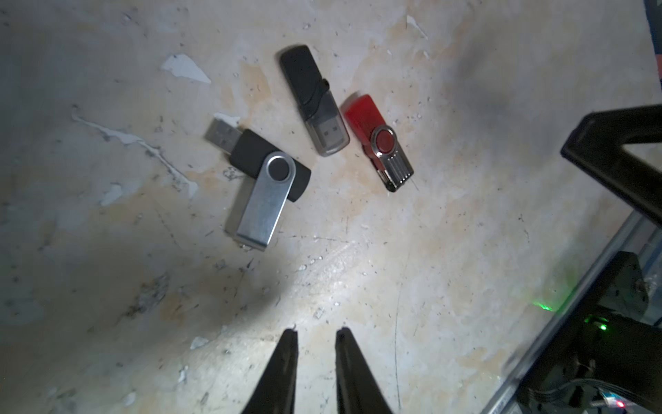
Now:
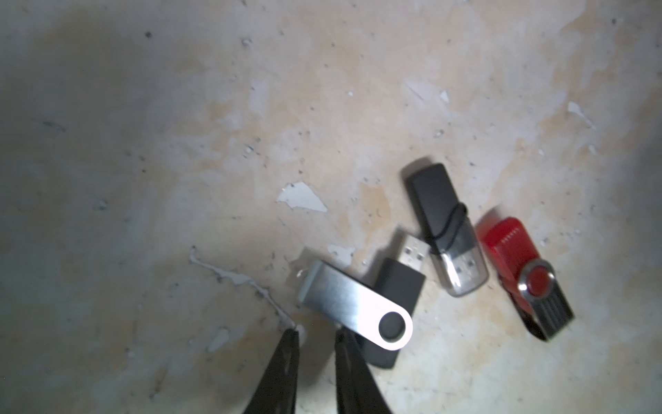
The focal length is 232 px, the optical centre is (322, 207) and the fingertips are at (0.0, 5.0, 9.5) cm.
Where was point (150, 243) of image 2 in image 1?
[25, 98]
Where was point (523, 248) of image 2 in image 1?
[373, 116]
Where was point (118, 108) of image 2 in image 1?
out of view
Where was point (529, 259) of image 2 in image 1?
[377, 125]
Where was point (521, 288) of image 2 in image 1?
[374, 148]
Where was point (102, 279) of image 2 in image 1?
out of view
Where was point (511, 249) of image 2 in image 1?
[365, 117]
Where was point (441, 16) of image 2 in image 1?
out of view
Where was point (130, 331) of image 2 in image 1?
[9, 185]
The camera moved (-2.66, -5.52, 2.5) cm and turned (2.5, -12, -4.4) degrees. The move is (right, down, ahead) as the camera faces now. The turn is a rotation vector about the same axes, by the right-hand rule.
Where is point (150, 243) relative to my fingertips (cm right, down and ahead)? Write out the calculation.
Match in image 1: (25, 98)
Lens distortion: small
Corrected for the turn = (25, 98) rotated by (-2.5, 12, 4.4) degrees = (137, 114)
Disparity in y = 114 − 243 = -129 px
Pixels from centre = 114 − 207 = -93 px
Depth = (focal length × move down − pixels from centre × move ahead) ÷ disparity = (232 × (-5.52) − (-93) × 2.5) ÷ (-129) = (-1280.64 − (-232.5)) ÷ (-129) = -1048.14 ÷ (-129) = 8.1 cm
Right of the camera = (x − centre x) × depth ÷ focal length = (150 − 322) × 8.1 ÷ 232 = -6.0 cm
Down from the camera = (y − centre y) × depth ÷ focal length = (243 − 207) × 8.1 ÷ 232 = 1.3 cm
From the fingertips = (right, down, depth) − fingertips = (-6.0, 1.3, 8.1) − (0.0, 5.0, 9.5) = (-6.0, -3.7, -1.4) cm
Between the fingers? no
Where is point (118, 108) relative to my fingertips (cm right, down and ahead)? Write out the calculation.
Match in image 1: out of view, so can't triangulate
Estimated depth ≈ 8.6 cm
Right of the camera ≈ -7.6 cm
Down from the camera ≈ -3.4 cm
From the fingertips = (right, down, depth) − fingertips = (-7.6, -3.4, 8.6) − (0.0, 5.0, 9.5) = (-7.6, -8.4, -0.9) cm
Between the fingers? no
